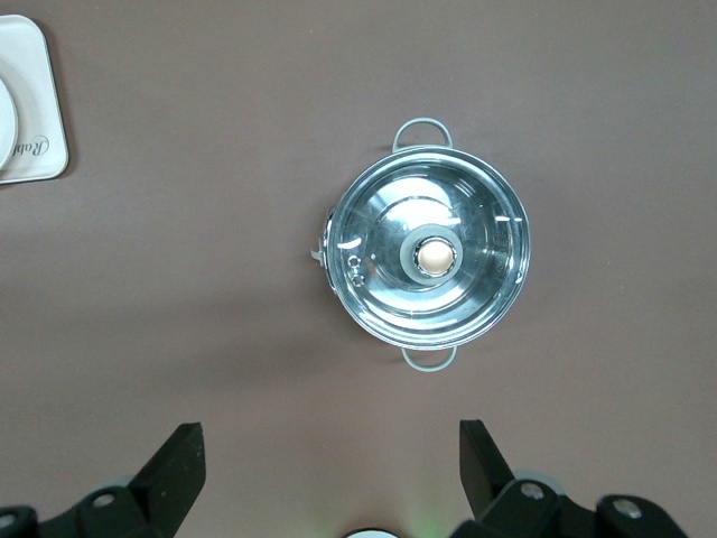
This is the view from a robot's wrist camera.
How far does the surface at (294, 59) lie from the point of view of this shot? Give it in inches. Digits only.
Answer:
23.9
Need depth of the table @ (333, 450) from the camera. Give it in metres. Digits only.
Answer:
0.689
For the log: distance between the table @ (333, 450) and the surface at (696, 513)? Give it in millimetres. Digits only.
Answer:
600
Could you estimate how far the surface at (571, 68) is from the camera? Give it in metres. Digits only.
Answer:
0.606
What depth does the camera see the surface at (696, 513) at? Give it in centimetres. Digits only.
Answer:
70.2
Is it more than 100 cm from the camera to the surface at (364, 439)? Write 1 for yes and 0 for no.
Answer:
0
